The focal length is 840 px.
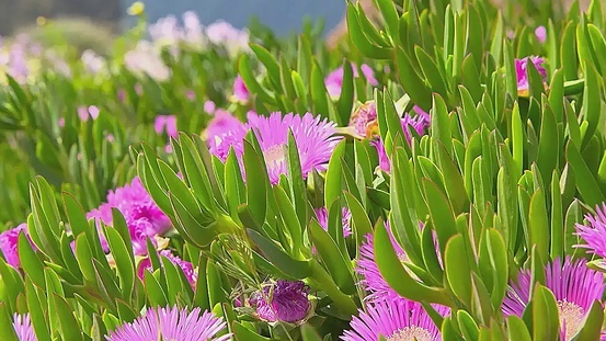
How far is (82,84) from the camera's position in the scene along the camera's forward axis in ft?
8.75

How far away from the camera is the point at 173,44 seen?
4749 millimetres

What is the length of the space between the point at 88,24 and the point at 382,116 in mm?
10429

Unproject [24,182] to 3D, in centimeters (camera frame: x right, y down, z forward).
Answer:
(-42, 2, 129)

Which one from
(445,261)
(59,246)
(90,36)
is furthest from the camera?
(90,36)

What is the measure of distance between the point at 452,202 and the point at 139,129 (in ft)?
3.37

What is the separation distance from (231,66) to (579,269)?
1.60m

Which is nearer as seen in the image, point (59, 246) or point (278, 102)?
point (59, 246)

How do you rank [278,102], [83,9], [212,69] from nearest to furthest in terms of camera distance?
1. [278,102]
2. [212,69]
3. [83,9]

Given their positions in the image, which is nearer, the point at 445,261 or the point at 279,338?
the point at 445,261

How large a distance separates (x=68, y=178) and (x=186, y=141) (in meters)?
0.84

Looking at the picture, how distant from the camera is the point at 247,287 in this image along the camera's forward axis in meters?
0.72

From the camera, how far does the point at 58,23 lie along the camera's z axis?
10160 mm

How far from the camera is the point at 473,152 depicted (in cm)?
69

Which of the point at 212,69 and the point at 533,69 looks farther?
the point at 212,69

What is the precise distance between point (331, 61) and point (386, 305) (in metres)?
1.16

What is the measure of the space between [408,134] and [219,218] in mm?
251

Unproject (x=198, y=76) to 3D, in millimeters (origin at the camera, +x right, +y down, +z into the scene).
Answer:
(-252, -229, 2050)

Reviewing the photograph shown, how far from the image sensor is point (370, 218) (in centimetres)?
74

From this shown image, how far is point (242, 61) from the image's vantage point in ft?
3.49

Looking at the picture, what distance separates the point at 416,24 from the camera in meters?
0.95

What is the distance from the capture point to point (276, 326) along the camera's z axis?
26.1 inches

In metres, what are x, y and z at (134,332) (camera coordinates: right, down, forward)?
(-0.13, 0.12, 0.65)
